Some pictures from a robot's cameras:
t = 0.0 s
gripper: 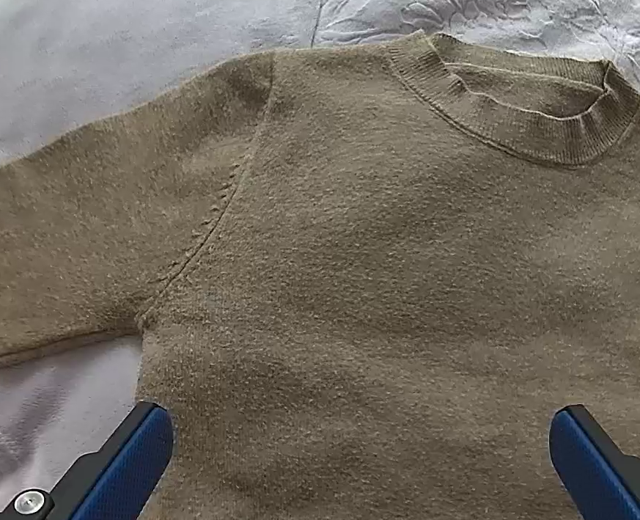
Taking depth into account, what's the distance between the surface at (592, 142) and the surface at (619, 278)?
It's about 9.1 cm.

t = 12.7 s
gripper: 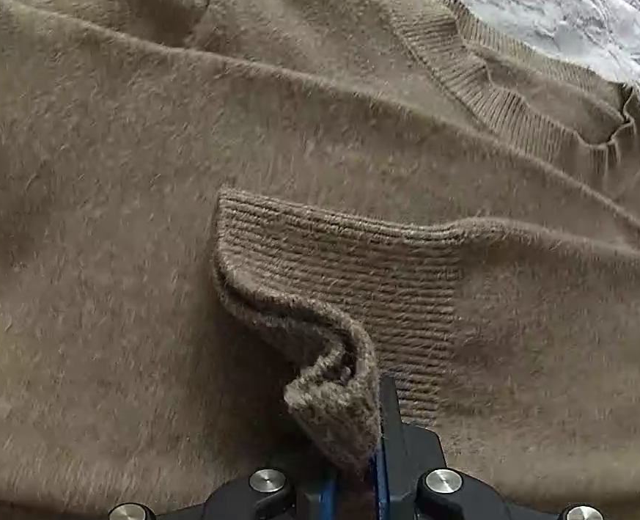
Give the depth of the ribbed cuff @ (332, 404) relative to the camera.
Its depth is about 8.4 cm.

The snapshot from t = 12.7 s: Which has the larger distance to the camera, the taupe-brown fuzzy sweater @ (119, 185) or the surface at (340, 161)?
The surface at (340, 161) is deeper.

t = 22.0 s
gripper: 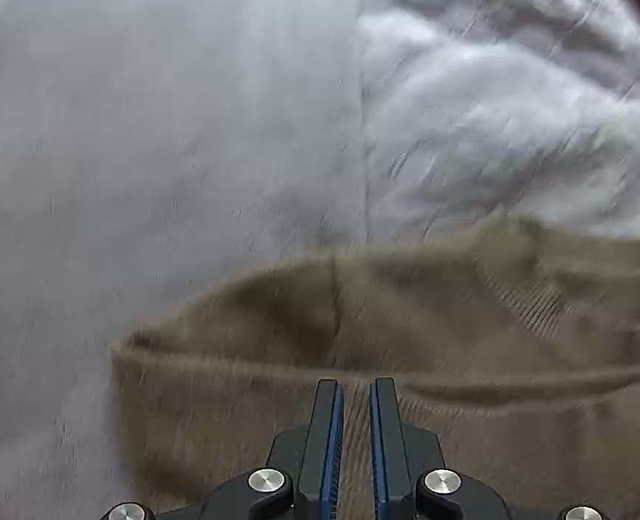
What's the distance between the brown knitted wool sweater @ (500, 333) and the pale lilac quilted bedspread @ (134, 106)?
About 21.0 cm apart.

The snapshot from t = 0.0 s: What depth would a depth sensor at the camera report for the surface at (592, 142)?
Close to 24.6 cm.

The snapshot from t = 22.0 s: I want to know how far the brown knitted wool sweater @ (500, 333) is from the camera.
It's 19.5 cm away.

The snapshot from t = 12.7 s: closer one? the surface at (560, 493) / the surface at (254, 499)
The surface at (254, 499) is nearer the lens.

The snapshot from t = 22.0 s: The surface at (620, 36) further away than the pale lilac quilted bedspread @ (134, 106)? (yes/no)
Yes.

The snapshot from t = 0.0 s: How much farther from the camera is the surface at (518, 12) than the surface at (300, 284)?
4.3 cm more distance.

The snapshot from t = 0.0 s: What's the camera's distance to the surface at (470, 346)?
It's roughly 21.9 cm from the lens.

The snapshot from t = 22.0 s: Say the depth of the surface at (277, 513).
The depth is 6.8 cm.

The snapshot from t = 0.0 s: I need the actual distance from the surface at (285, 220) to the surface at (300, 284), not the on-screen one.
Estimated: 3.6 cm.

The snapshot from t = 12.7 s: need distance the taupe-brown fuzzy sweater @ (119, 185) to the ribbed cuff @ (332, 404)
Roughly 8.0 cm.

